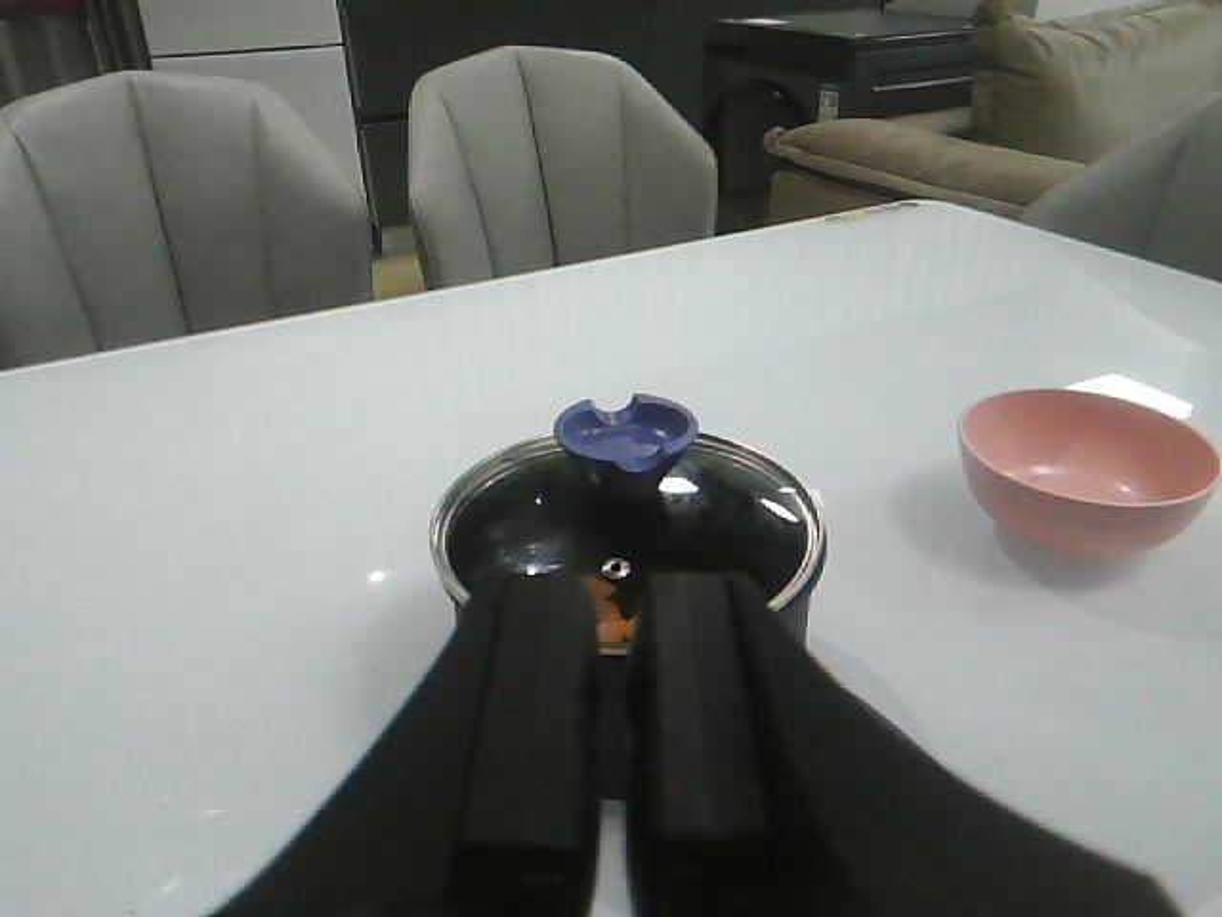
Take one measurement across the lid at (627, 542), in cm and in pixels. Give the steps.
Real size ≈ 16.9 cm
Opposite edges: (432, 545), (823, 540)
Size in pixels = √((823 − 432)² + (545 − 540)²) = 391 px
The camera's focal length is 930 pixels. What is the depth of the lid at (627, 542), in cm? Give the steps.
Distance from the camera = focal length × real size ÷ size in pixels = 930 × 16.9 ÷ 391 = 40.2 cm
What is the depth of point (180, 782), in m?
0.409
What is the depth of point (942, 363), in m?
0.759
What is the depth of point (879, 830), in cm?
6.8
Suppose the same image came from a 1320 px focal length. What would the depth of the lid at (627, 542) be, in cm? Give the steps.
Distance from the camera = focal length × real size ÷ size in pixels = 1320 × 16.9 ÷ 391 = 57.1 cm
